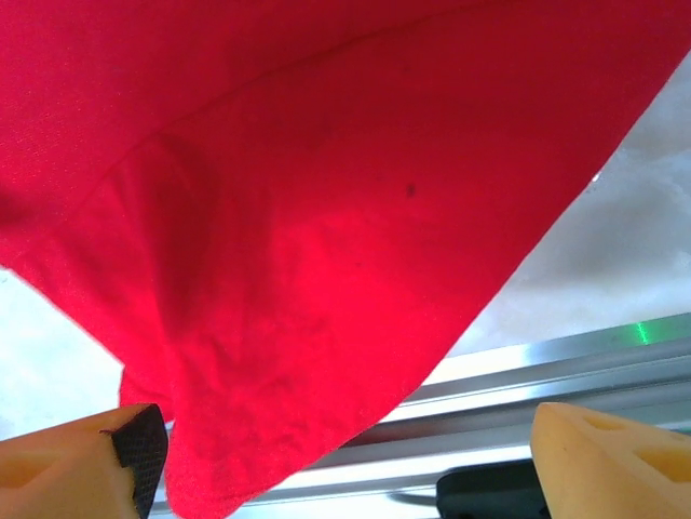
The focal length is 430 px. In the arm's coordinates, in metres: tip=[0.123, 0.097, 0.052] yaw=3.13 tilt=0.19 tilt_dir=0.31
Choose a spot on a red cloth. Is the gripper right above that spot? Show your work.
Red cloth: pixel (274, 195)
Spot straight below the gripper: (371, 319)
Gap right in the picture ≈ -0.025 m
Gap up in the picture ≈ 0.039 m
Picture right, in the arm's axes = (cos(yaw), sin(yaw)) = (cos(3.13), sin(3.13)) = (-1.000, 0.012)
Picture up, in the arm's axes = (-sin(yaw), cos(yaw)) = (-0.012, -1.000)
Move = gap right · picture right + gap up · picture up = -0.025 · (-1.000, 0.012) + 0.039 · (-0.012, -1.000) = (0.025, -0.039) m
Goal = tip + move = (0.123, 0.097) + (0.025, -0.039) = (0.148, 0.058) m
Length of the move = √(0.025² + (-0.039)²) = 0.046 m
Lined up (within 0.02 m)? 0.046 ≥ 0.02, so no
